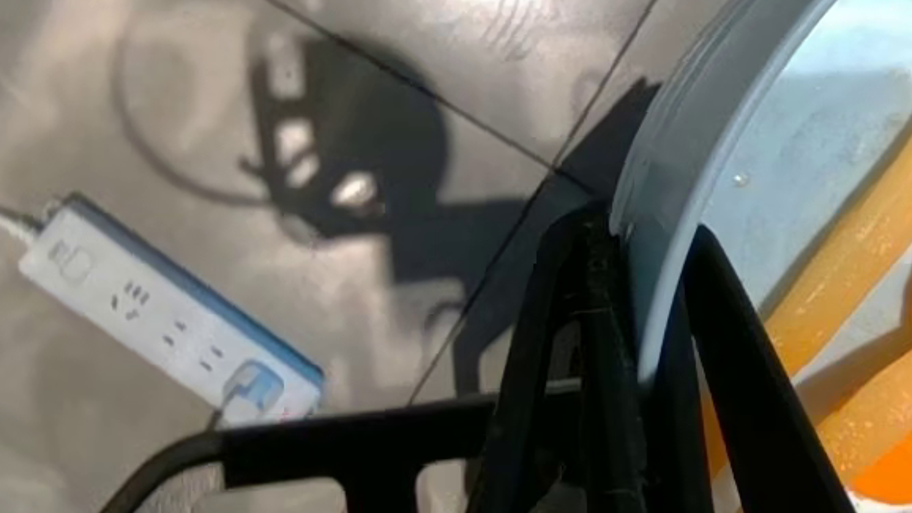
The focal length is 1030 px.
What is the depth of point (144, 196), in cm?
68.3
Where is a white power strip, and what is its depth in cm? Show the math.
Position in the image: (90, 262)
Opposite edges: (146, 361), (203, 285)
Apparent size = sqrt((203 - 146)**2 + (361 - 285)**2) = 95 px
Physical size ~ 6.2 cm
Depth = focal length * physical size / apparent size = 1030 * 6.2 / 95 = 67.2 cm
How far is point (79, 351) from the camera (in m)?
0.697
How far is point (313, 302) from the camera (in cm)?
72.1
